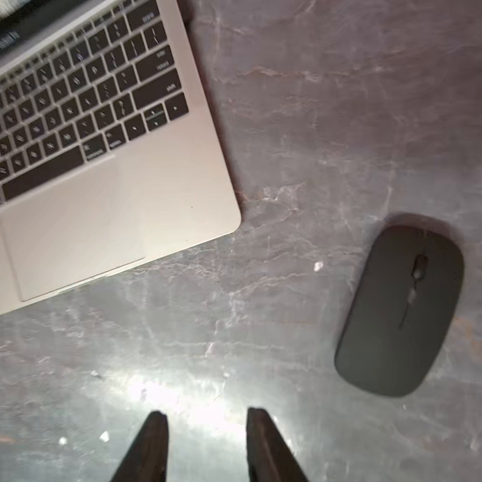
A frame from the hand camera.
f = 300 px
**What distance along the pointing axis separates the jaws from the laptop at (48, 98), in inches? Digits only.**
9.4

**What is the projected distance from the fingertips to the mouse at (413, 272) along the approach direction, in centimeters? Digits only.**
11.5

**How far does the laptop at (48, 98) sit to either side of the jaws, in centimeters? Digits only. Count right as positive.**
-14.4

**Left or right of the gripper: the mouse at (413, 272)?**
right

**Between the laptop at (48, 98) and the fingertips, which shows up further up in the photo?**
the laptop at (48, 98)

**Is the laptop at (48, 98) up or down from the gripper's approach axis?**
up

